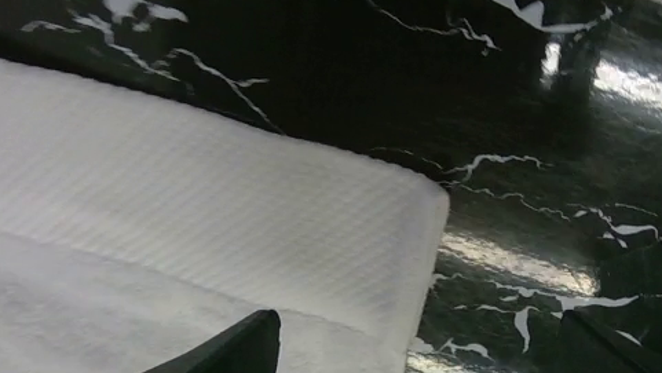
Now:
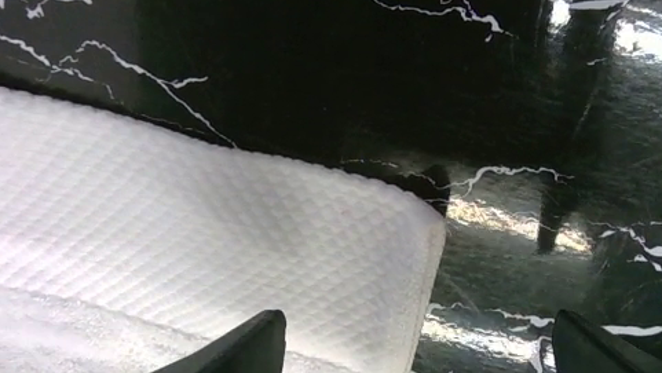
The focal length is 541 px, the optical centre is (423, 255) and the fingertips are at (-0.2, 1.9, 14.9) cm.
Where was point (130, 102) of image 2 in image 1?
[204, 97]
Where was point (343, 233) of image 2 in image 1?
[366, 207]
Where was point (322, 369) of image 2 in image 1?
[341, 332]
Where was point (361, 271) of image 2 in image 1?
[379, 240]
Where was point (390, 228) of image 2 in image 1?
[404, 203]
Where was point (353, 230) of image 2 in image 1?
[374, 205]
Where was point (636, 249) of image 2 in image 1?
[604, 228]
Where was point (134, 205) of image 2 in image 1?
[198, 182]
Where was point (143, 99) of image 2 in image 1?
[215, 95]
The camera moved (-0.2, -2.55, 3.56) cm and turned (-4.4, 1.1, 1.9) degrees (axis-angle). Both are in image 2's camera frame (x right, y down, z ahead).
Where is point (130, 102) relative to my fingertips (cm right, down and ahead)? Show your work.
Match in image 1: (204, 97)
Lens distortion: small
With the camera's turn undone = (204, 97) rotated by (4.4, -1.1, -1.9) degrees = (180, 57)
Parallax in x = 180 - 130 = 50 px
Pixels from centre = 180 - 423 = -243 px
Depth = (focal length * move right - pixels from centre * move ahead) / parallax = (541 * (-0.2) - (-243) * 3.56) / 50 = (-108.2 - (-865.08)) / 50 = 756.88 / 50 = 15.1 cm
Right of the camera = (x - centre x) * depth / focal length = (130 - 423) * 15.1 / 541 = -8.2 cm
Down from the camera = (y - centre y) * depth / focal length = (102 - 255) * 15.1 / 541 = -4.3 cm
Offset = (right, down, depth) - fingertips = (-8.2, -4.3, 15.1) - (-0.2, 1.9, 14.9) = (-8.0, -6.2, 0.2) cm
Between the fingers? no
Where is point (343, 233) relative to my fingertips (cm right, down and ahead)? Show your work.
Match in image 1: (366, 207)
Lens distortion: small
With the camera's turn undone = (366, 207) rotated by (4.4, -1.1, -1.9) degrees = (353, 167)
Parallax in y = 167 - 233 = -66 px
Pixels from centre = 167 - 255 = -88 px
Depth = (focal length * move down - pixels from centre * move ahead) / parallax = (541 * (-2.55) - (-88) * 3.56) / (-66) = (-1379.55 - (-313.28)) / (-66) = -1066.27 / (-66) = 16.2 cm
Right of the camera = (x - centre x) * depth / focal length = (343 - 423) * 16.2 / 541 = -2.4 cm
Down from the camera = (y - centre y) * depth / focal length = (233 - 255) * 16.2 / 541 = -0.7 cm
Offset = (right, down, depth) - fingertips = (-2.4, -0.7, 16.2) - (-0.2, 1.9, 14.9) = (-2.2, -2.6, 1.3) cm
Between the fingers? no
